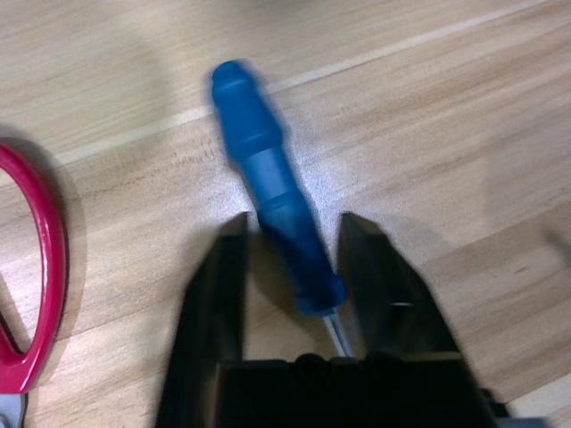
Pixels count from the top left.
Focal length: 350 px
[request] Say how far the blue-handled screwdriver @ (x=268, y=182) is from the spot at pixel (x=341, y=366). (Unit: cm) Use a full sentence.
[reply] The straight-line distance between the blue-handled screwdriver @ (x=268, y=182) and the spot at pixel (x=341, y=366) is 7.5 centimeters.
[request] Which is farther away in this picture, the spot at pixel (x=467, y=14) or the blue-handled screwdriver @ (x=268, y=182)? Use a full sentence.
[reply] Measured from the camera, the farther of the spot at pixel (x=467, y=14) and the blue-handled screwdriver @ (x=268, y=182) is the spot at pixel (x=467, y=14).
[request] Distance from the spot at pixel (x=103, y=298) to the spot at pixel (x=402, y=316)? (Unit: cm) Use a full sentence.
[reply] The spot at pixel (x=402, y=316) and the spot at pixel (x=103, y=298) are 11.0 centimeters apart.
[request] how far away is the spot at pixel (x=341, y=366) from the camera in this shot
(Unit: cm) Use a full sentence.
[reply] The distance between the lens and the spot at pixel (x=341, y=366) is 6.4 centimeters.
[request] What depth does the camera see the spot at pixel (x=279, y=61) at? (Unit: cm) Use a full sentence.
[reply] In this image, the depth of the spot at pixel (x=279, y=61) is roughly 14.4 centimeters.
[request] Which has the lower depth value, the spot at pixel (x=402, y=316) or the spot at pixel (x=66, y=102)? Use a full sentence.
[reply] Weighing the spot at pixel (x=402, y=316) against the spot at pixel (x=66, y=102) for camera distance, the nearer is the spot at pixel (x=402, y=316).
[request] How far is the spot at pixel (x=556, y=64) to the spot at pixel (x=279, y=61)? (Unit: cm) Use a full sentence.
[reply] The 3D distance between the spot at pixel (x=556, y=64) and the spot at pixel (x=279, y=61) comes to 12.1 centimeters.
[request] Give me the range from the camera to the spot at pixel (x=103, y=298). (Unit: cm) Use a full sentence.
[reply] From where the picture was taken, the spot at pixel (x=103, y=298) is about 13.3 centimeters away.
